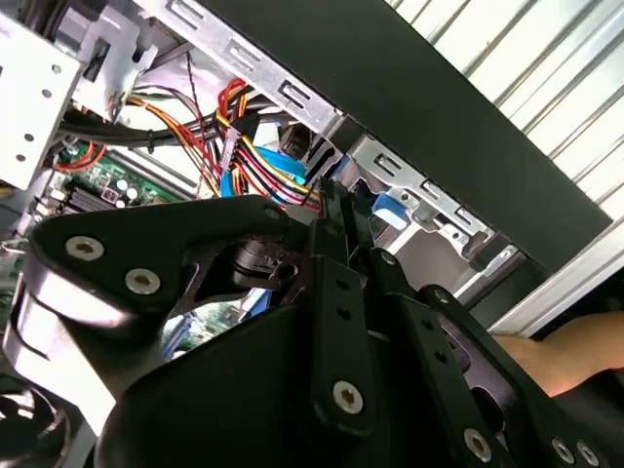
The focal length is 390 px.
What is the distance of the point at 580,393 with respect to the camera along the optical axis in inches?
19.79

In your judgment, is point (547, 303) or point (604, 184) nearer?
point (604, 184)

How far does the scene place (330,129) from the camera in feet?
0.499

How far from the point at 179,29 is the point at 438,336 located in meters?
0.126

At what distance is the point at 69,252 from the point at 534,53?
358mm

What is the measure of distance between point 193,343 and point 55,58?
0.334 m

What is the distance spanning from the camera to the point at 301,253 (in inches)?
4.50

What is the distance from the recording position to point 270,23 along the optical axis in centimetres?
12.6

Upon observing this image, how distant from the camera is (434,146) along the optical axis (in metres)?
0.153

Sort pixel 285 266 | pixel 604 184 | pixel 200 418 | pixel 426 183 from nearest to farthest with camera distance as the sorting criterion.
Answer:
pixel 200 418
pixel 285 266
pixel 426 183
pixel 604 184

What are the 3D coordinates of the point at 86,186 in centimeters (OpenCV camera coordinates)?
(-18.5, -3.7, 31.5)

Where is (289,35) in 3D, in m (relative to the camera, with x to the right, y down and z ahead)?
(-0.007, -0.066, 0.128)

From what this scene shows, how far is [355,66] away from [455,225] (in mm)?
96

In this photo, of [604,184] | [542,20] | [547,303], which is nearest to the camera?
[542,20]

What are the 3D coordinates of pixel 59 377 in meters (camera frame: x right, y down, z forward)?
(-0.047, 0.027, 0.072)

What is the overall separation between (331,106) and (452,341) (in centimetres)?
9.3

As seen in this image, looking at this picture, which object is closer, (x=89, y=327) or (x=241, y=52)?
(x=89, y=327)

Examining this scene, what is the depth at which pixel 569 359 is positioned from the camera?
0.448 metres

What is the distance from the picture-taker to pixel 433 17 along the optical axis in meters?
0.288

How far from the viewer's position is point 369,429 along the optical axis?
6.1 centimetres

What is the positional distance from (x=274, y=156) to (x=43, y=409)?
0.340m

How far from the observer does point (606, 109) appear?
0.333m

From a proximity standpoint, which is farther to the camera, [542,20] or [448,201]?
[542,20]
